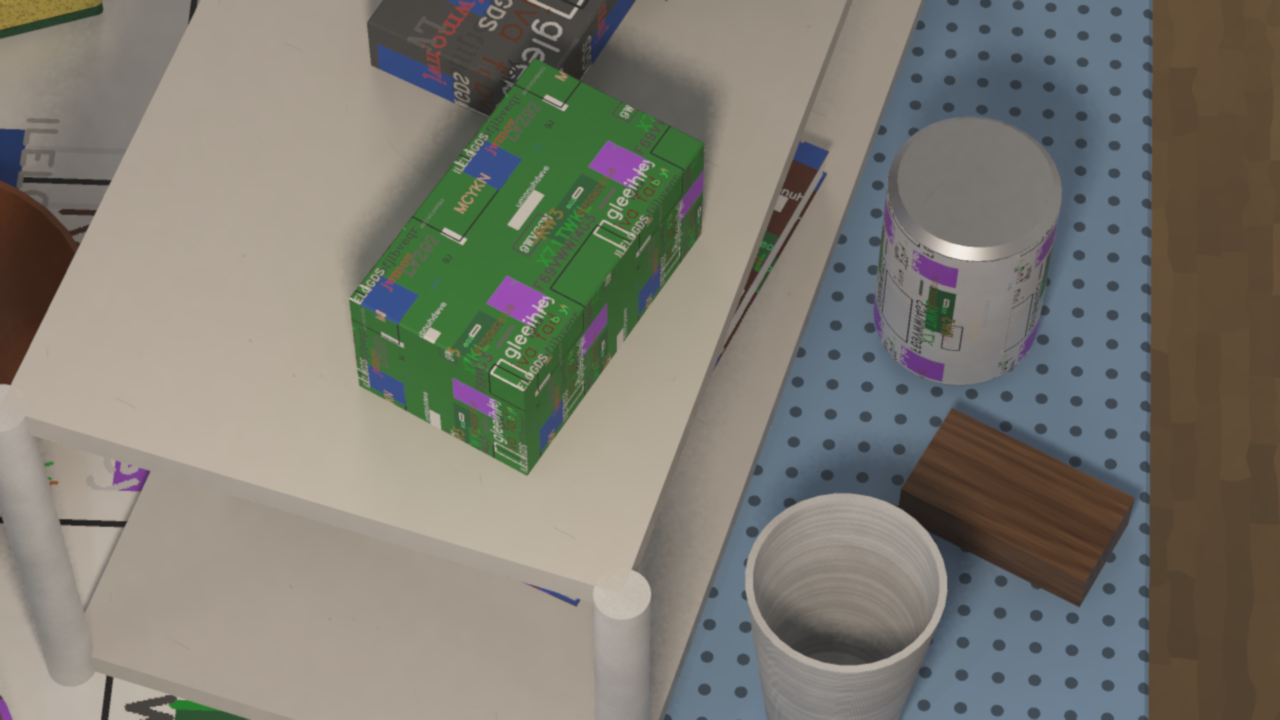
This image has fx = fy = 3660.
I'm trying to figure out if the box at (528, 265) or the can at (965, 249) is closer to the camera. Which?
The box.
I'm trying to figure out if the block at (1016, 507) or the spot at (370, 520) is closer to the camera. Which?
The spot at (370, 520).
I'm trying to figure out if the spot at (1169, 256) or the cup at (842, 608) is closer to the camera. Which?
The cup at (842, 608).
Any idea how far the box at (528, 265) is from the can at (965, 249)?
Roughly 0.27 m.
